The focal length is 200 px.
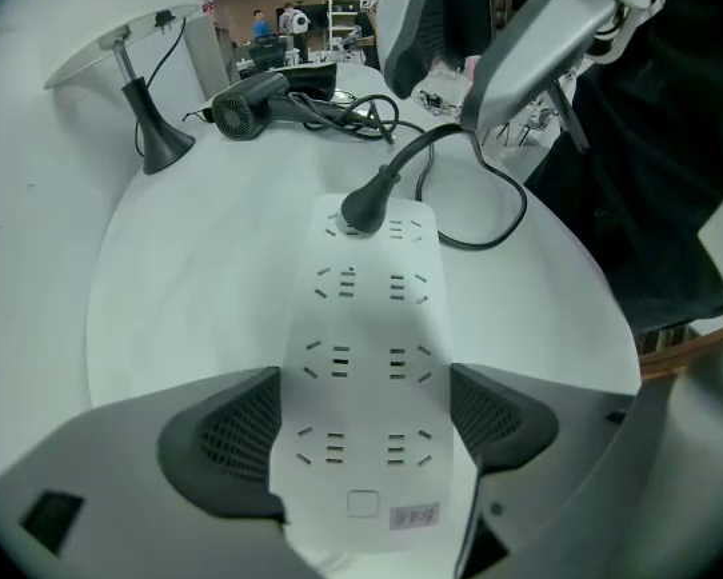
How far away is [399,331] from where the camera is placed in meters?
0.106

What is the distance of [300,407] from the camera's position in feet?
0.296

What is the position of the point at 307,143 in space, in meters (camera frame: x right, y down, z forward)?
(-0.069, -0.179, 0.208)

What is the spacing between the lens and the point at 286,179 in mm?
182

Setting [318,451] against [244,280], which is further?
[244,280]

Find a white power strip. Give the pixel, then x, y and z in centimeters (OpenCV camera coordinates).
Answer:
(370, 318), at (0.5, 1.6, 10.8)

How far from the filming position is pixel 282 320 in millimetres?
132

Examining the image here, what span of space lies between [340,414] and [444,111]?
3316mm

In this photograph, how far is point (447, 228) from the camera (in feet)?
0.550

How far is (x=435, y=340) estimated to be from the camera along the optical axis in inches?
4.16

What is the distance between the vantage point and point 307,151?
0.202 metres

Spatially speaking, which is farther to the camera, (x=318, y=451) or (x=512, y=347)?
(x=512, y=347)

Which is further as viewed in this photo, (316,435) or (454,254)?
(454,254)

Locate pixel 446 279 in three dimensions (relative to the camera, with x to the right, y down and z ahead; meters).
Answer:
(0.066, -0.007, 0.149)

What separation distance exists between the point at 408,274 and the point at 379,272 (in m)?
0.018

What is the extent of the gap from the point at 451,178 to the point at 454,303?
15.0 cm

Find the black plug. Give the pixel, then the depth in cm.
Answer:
(366, 210), 11.3 cm

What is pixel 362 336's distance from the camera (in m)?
0.104

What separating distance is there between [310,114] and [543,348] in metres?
0.339
